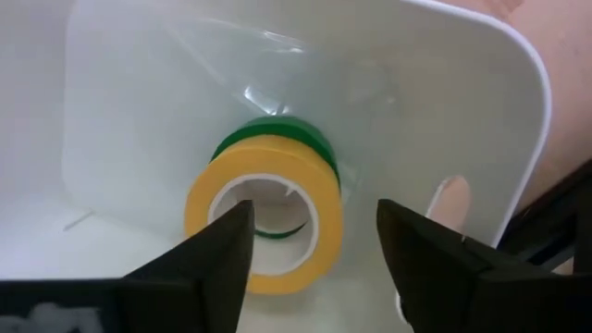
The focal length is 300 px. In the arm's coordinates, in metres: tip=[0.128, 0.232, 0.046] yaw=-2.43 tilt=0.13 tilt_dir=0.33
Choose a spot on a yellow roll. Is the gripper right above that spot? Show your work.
Yellow roll: at (264, 213)
Where the gripper would land: (323, 215)
Offset right in the picture ≈ -0.033 m
Offset up in the picture ≈ -0.022 m
Picture right, in the arm's axes = (cos(yaw), sin(yaw)) = (cos(-2.43), sin(-2.43)) = (-0.757, -0.653)
Picture up, in the arm's axes = (-sin(yaw), cos(yaw)) = (0.653, -0.757)
Move = offset right · picture right + offset up · picture up = -0.033 · (-0.757, -0.653) + (-0.022) · (0.653, -0.757) = (0.011, 0.038) m
Target = tip + move = (0.128, 0.232) + (0.011, 0.038) = (0.139, 0.270) m
Distance to move = √(0.011² + 0.038²) = 0.040 m
Lined up (within 0.02 m)? 0.040 ≥ 0.02, so no
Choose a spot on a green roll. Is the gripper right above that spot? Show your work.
Green roll: at (301, 129)
Where the gripper would land: (323, 215)
Offset right in the picture ≈ -0.013 m
Offset up in the picture ≈ 0.025 m
Picture right, in the arm's axes = (cos(yaw), sin(yaw)) = (cos(-2.43), sin(-2.43)) = (-0.757, -0.653)
Picture up, in the arm's axes = (-sin(yaw), cos(yaw)) = (0.653, -0.757)
Move = offset right · picture right + offset up · picture up = -0.013 · (-0.757, -0.653) + 0.025 · (0.653, -0.757) = (0.026, -0.010) m
Target = tip + move = (0.128, 0.232) + (0.026, -0.010) = (0.154, 0.222) m
Distance to move = √(0.026² + (-0.010)²) = 0.028 m
Lined up (within 0.02 m)? 0.028 ≥ 0.02, so no
